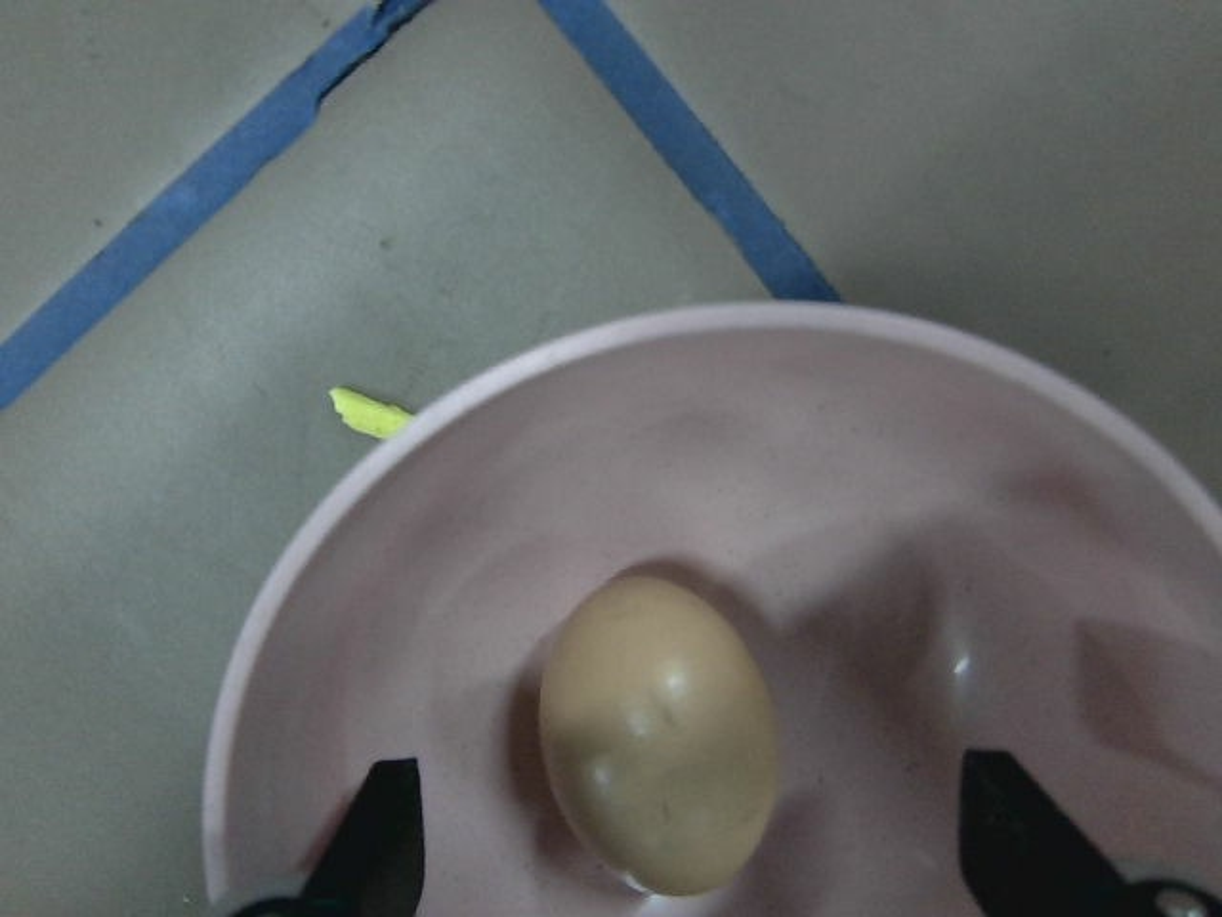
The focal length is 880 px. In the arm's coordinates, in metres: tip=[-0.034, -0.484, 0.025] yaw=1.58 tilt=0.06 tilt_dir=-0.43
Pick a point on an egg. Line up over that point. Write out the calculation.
Egg: pixel (659, 755)
Where the gripper would land: (684, 778)
Error right in the picture ≈ -0.005 m
Error up in the picture ≈ 0.009 m
Picture right, in the arm's axes = (cos(yaw), sin(yaw)) = (cos(1.58), sin(1.58)) = (-0.009, 1.000)
Picture up, in the arm's axes = (-sin(yaw), cos(yaw)) = (-1.000, -0.009)
Move = error right × picture right + error up × picture up = -0.005 × (-0.009, 1.000) + 0.009 × (-1.000, -0.009) = (-0.009, -0.005) m
Target = tip + move = (-0.034, -0.484) + (-0.009, -0.005) = (-0.043, -0.489) m
Distance to move = √((-0.009)² + (-0.005)²) = 0.010 m
Lined up before the move (within 0.02 m)? 0.010 < 0.02, so yes
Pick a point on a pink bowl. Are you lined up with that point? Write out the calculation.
Pink bowl: pixel (860, 518)
Where the gripper would land: (684, 778)
Error right in the picture ≈ 0.034 m
Error up in the picture ≈ 0.045 m
Picture right, in the arm's axes = (cos(yaw), sin(yaw)) = (cos(1.58), sin(1.58)) = (-0.009, 1.000)
Picture up, in the arm's axes = (-sin(yaw), cos(yaw)) = (-1.000, -0.009)
Move = error right × picture right + error up × picture up = 0.034 × (-0.009, 1.000) + 0.045 × (-1.000, -0.009) = (-0.045, 0.034) m
Target = tip + move = (-0.034, -0.484) + (-0.045, 0.034) = (-0.079, -0.450) m
Distance to move = √((-0.045)² + 0.034²) = 0.056 m
Lined up (within 0.02 m)? 0.056 ≥ 0.02, so no
